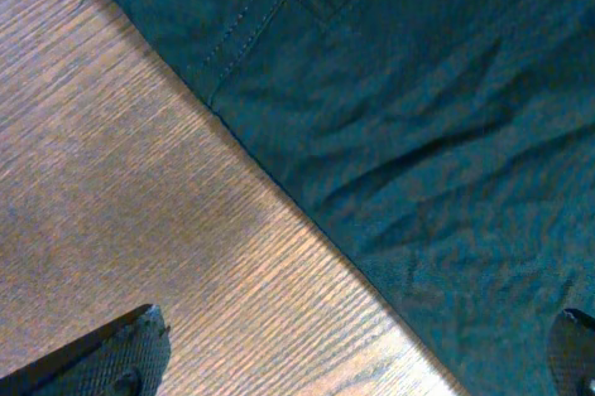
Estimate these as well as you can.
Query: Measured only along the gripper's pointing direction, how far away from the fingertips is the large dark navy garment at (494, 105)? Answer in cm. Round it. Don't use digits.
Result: Thirteen centimetres
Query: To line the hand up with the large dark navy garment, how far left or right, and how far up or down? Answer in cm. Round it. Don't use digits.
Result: Right: seven centimetres, then up: two centimetres
